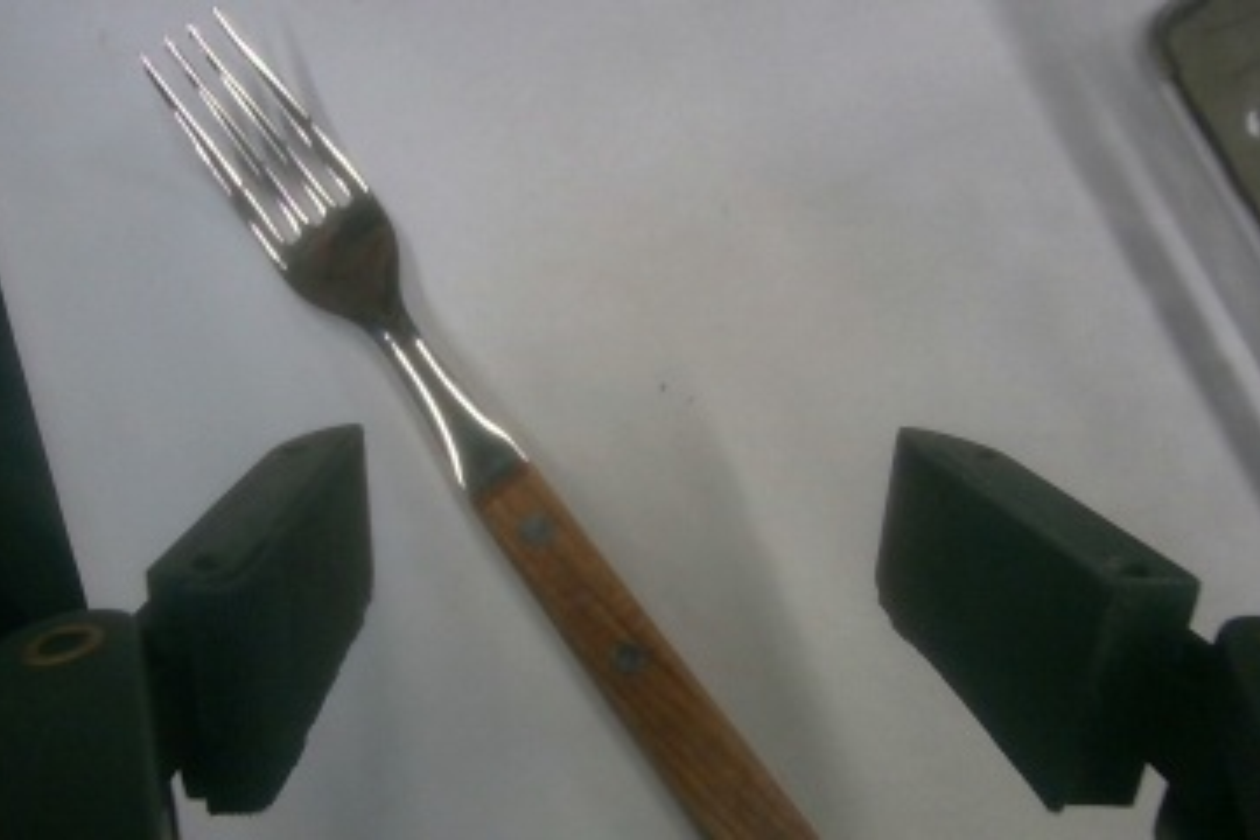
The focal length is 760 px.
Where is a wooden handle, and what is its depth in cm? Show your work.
Position in the image: (733, 799)
Edge pixels: (606, 698), (670, 649)
Span in the image = sqrt((670 - 606)**2 + (698 - 649)**2) = 81 px
Physical span ~ 1.4 cm
Depth = focal length * physical span / span in the image = 760 * 1.4 / 81 = 13.1 cm
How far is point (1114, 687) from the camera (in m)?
0.064
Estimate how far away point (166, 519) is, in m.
0.146
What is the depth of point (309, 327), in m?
0.151
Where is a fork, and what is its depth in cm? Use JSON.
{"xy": [295, 187], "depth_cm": 15.5}
